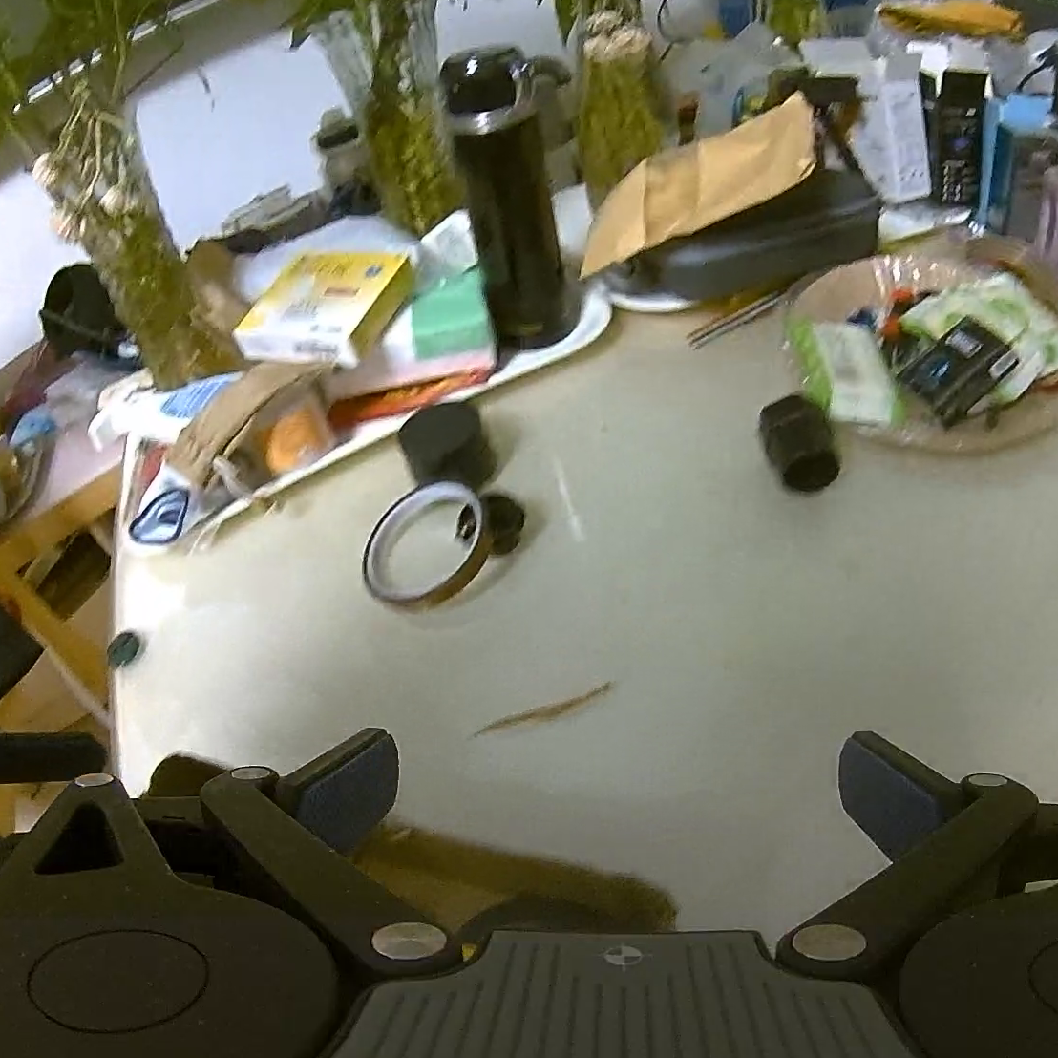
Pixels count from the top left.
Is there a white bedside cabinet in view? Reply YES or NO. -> NO
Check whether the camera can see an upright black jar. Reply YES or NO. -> YES
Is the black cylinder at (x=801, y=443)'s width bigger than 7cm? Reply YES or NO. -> NO
